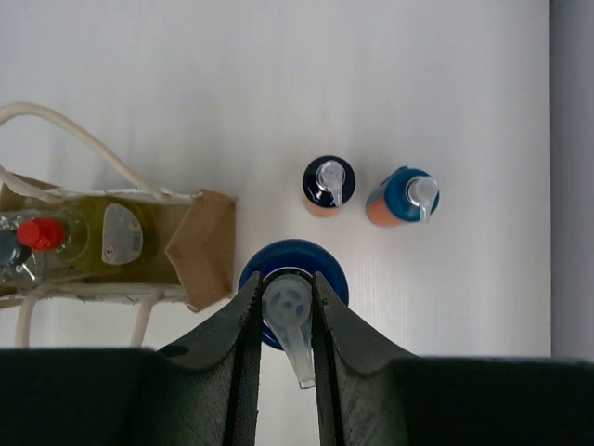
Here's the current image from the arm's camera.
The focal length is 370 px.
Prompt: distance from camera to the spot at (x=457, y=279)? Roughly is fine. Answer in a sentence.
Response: The camera is 50 centimeters from the spot at (x=457, y=279).

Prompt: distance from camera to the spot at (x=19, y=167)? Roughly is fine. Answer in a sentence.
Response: It's about 52 centimeters away.

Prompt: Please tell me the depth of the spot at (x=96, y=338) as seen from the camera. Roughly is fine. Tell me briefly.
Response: Approximately 51 centimeters.

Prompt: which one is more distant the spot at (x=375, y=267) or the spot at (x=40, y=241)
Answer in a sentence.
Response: It would be the spot at (x=375, y=267).

